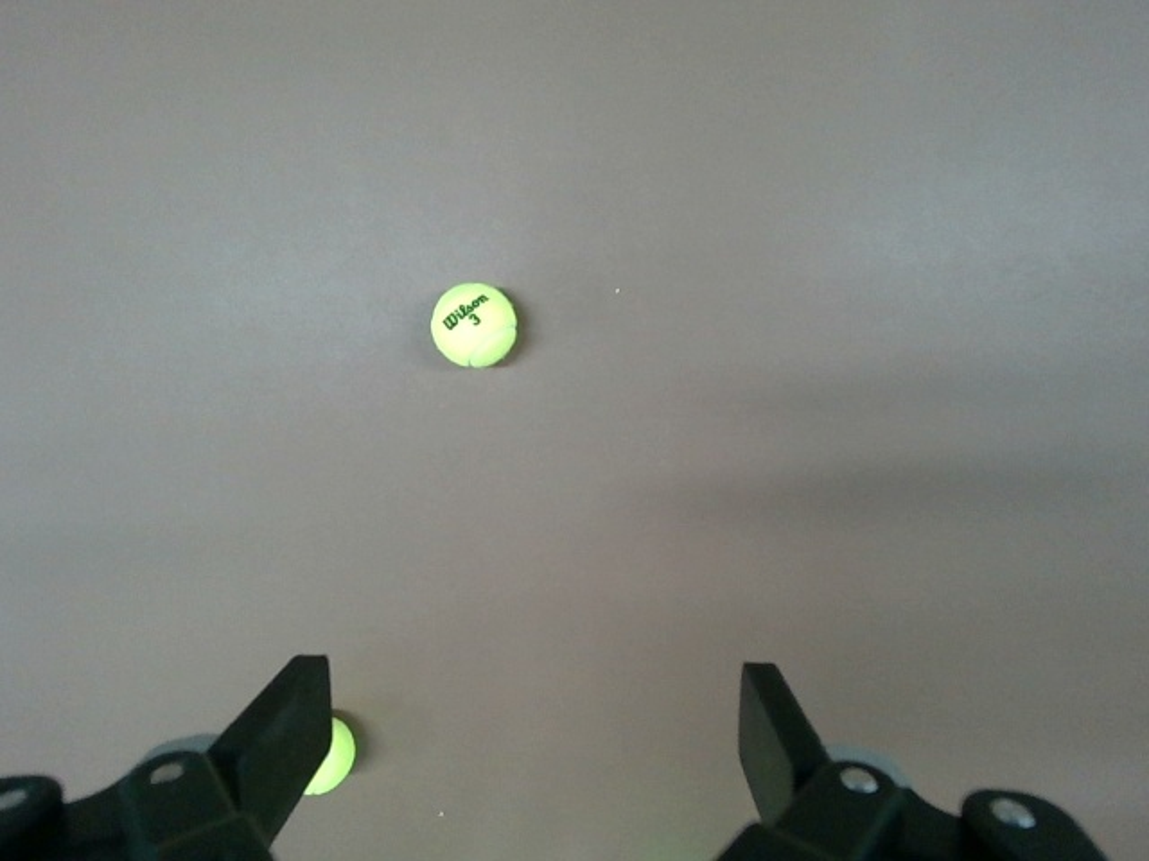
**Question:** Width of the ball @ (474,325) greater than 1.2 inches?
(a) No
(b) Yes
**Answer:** b

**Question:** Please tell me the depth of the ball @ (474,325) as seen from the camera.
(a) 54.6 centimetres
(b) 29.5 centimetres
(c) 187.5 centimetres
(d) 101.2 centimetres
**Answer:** a

